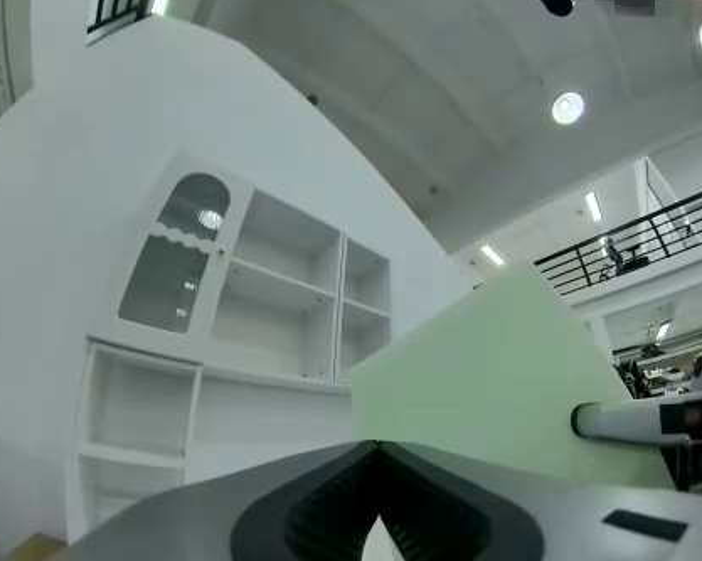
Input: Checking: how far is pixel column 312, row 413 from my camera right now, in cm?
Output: 93.7cm
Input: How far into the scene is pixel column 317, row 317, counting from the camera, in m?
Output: 1.002m
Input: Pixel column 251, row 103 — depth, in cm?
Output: 148.6cm
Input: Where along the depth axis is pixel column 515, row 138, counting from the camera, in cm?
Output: 445.8cm
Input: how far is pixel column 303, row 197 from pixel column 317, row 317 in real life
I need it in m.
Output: 0.749m
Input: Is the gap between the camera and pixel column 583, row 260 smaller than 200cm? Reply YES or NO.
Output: NO
